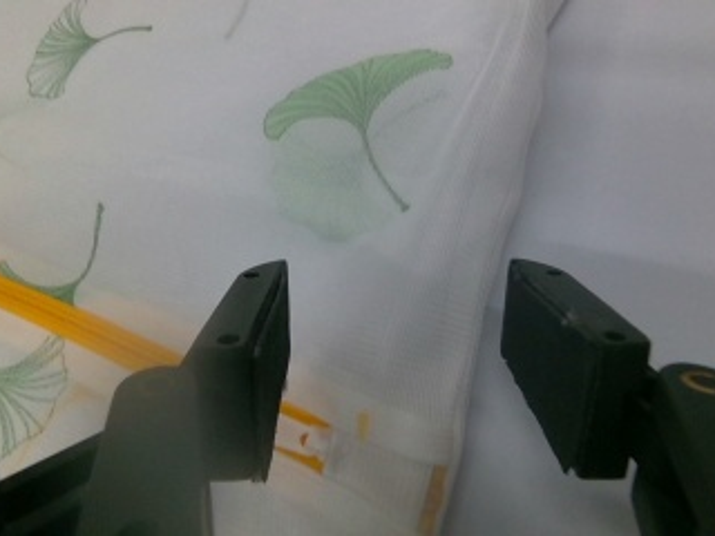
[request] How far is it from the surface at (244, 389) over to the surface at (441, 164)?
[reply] roughly 76 millimeters
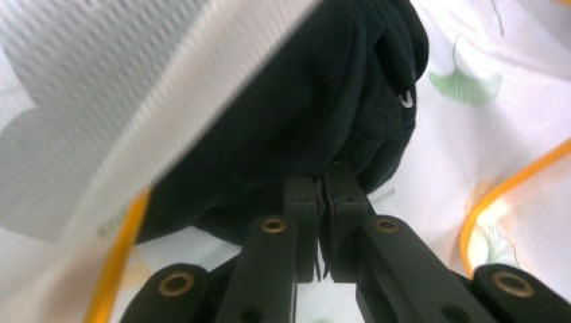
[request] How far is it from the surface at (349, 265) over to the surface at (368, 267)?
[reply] roughly 8 millimeters
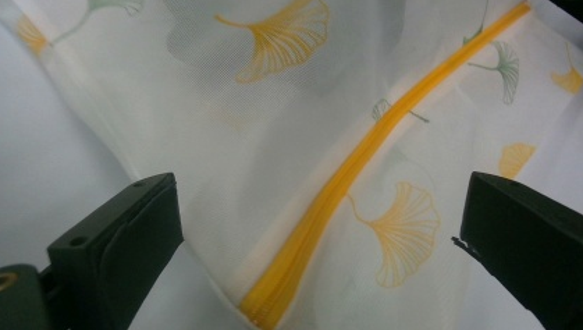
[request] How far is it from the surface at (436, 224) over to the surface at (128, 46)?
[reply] roughly 230 millimeters
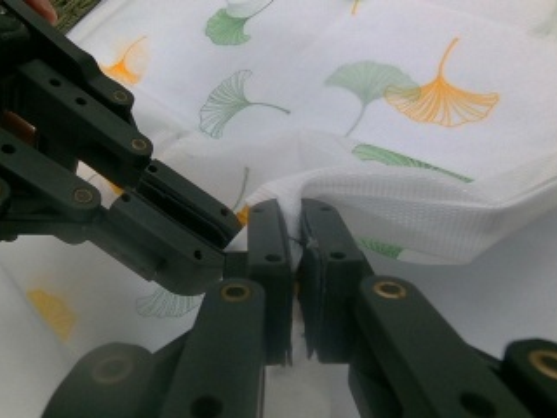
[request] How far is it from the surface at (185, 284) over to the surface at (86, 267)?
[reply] roughly 120 millimeters
